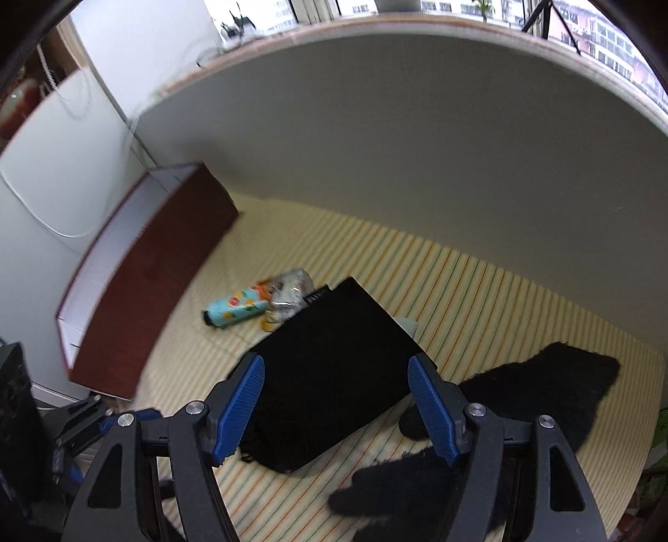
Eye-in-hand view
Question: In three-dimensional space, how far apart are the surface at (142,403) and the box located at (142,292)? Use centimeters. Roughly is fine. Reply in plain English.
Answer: It's about 13 cm.

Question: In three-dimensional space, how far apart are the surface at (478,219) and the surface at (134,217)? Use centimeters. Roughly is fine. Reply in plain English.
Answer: It's about 48 cm.

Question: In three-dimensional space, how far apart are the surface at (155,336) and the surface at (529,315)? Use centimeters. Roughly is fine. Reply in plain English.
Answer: It's about 40 cm.

